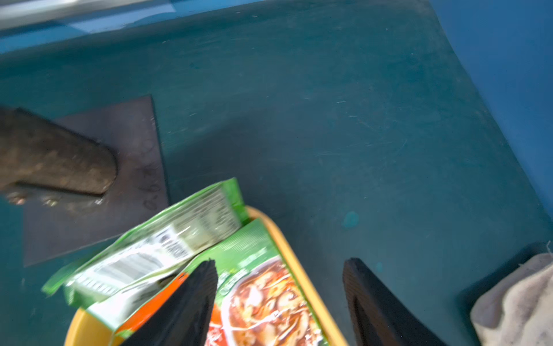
<question>Estimate the camera-relative 3D coordinates of the packet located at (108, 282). Units: inches. Axes: x right, y forward, z up.</question>
<answer>[-4.4, 5.1, -2.9]</answer>
